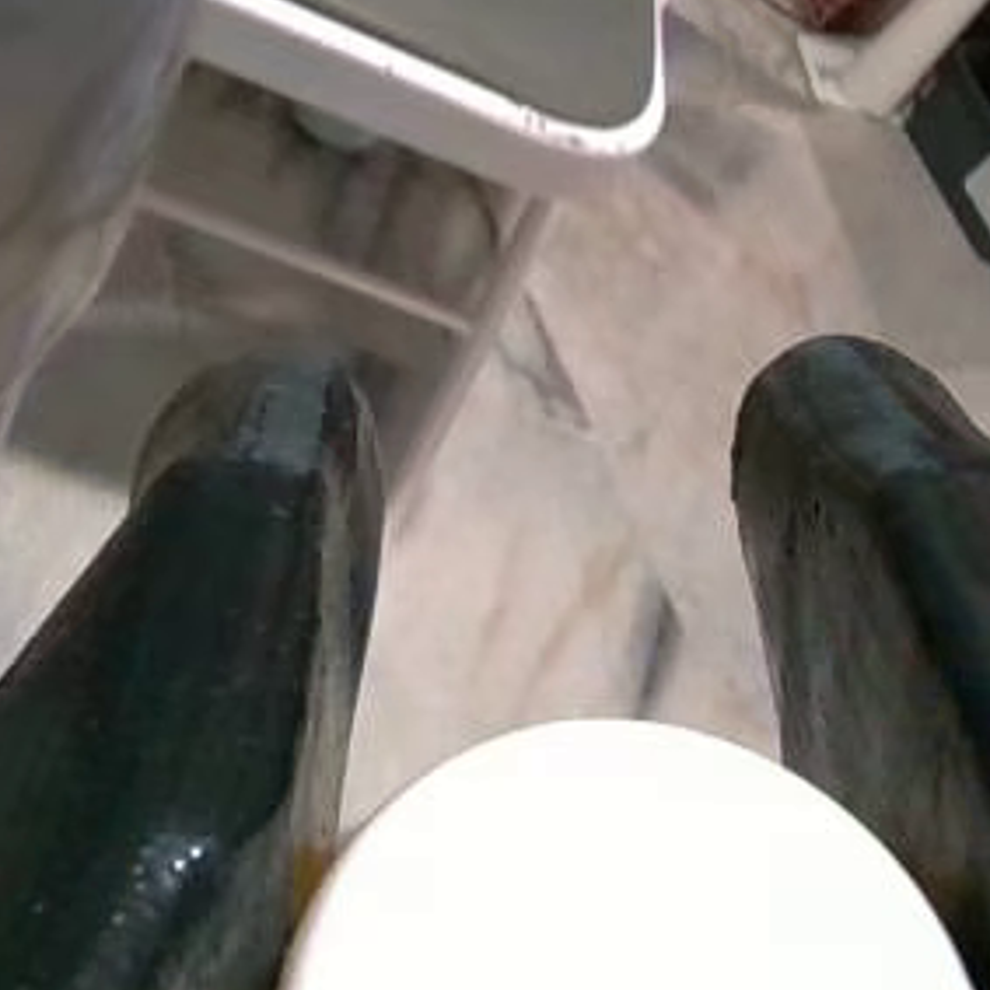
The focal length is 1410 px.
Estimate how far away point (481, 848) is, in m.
0.061
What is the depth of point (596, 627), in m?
1.012
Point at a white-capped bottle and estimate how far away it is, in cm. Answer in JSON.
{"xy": [641, 963], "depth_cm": 5.8}
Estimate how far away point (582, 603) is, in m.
1.017
